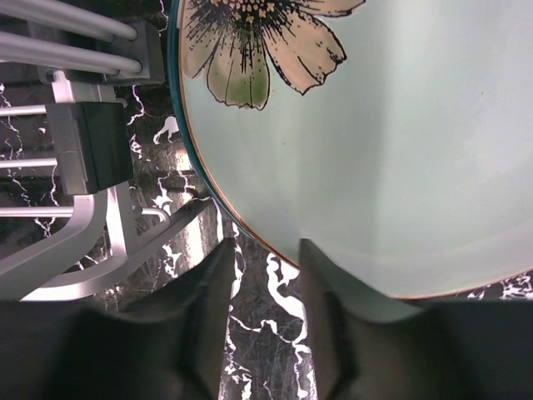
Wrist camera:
### If the robot kept only the left half of the image, would the part of the pale mint plate at (400, 150) still be visible?
no

### Would a person facing the camera need to reach to their right to get the pale mint plate at (400, 150)?
no

### Which half of the photo could you skip when looking for the part of the teal plate at (175, 92), left or right?
right

